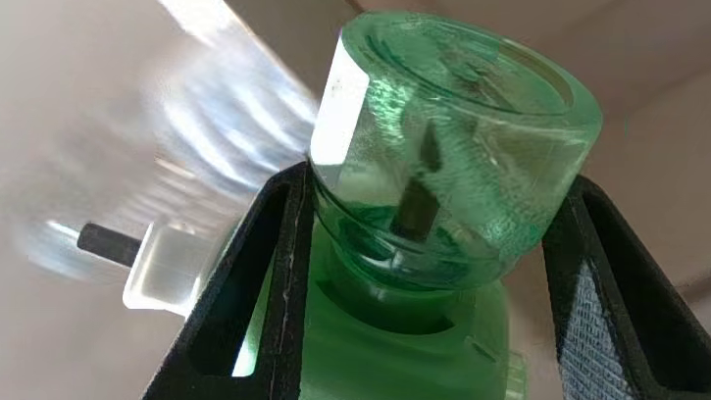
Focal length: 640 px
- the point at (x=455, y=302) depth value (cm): 13.0
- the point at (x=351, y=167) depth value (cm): 11.3
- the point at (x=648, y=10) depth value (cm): 33.8
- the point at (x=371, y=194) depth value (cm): 11.2
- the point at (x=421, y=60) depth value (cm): 11.5
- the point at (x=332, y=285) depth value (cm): 12.6
